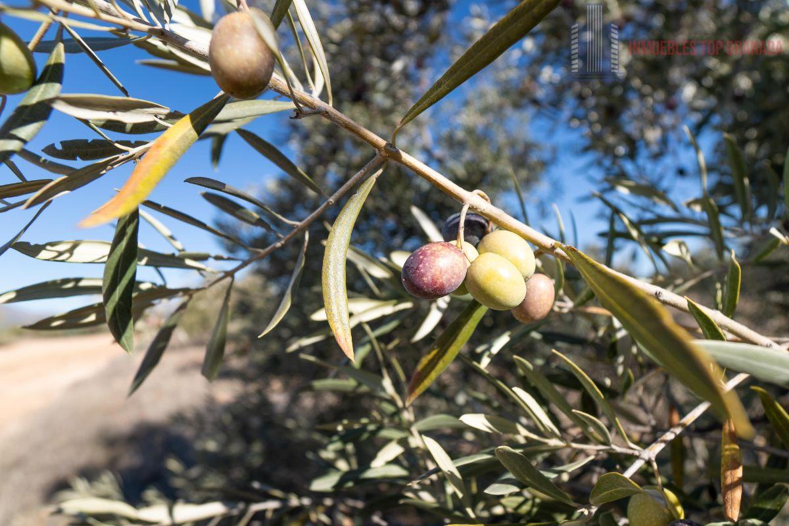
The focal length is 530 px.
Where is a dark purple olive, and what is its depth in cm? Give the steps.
Position in the image: (434, 270)
Endpoints: (402, 285), (465, 256)
Span in the image = √((465 - 402)² + (285 - 256)²) = 69 px
Actual span ≈ 2.1 cm
Depth = focal length × actual span / span in the image = 530 × 2.1 / 69 = 16.1 cm
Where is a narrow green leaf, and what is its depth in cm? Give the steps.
Position in the image: (661, 337)
Endpoints: (567, 246), (753, 429)
Span in the image = √((753 - 567)² + (429 - 246)²) = 261 px
Actual span ≈ 5.6 cm
Depth = focal length × actual span / span in the image = 530 × 5.6 / 261 = 11.4 cm
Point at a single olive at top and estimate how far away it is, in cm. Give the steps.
Position in the image: (240, 54)
Endpoints: (237, 12), (244, 98)
Span in the image = √((244 - 237)² + (98 - 12)²) = 86 px
Actual span ≈ 2.2 cm
Depth = focal length × actual span / span in the image = 530 × 2.2 / 86 = 13.6 cm
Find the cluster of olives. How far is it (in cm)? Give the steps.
Position in the image: (480, 269)
Endpoints: (413, 252), (552, 288)
Span in the image = √((552 - 413)² + (288 - 252)²) = 144 px
Actual span ≈ 4.5 cm
Depth = focal length × actual span / span in the image = 530 × 4.5 / 144 = 16.6 cm
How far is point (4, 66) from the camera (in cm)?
12.5
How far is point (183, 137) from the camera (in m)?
0.135
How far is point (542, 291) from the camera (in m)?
0.188
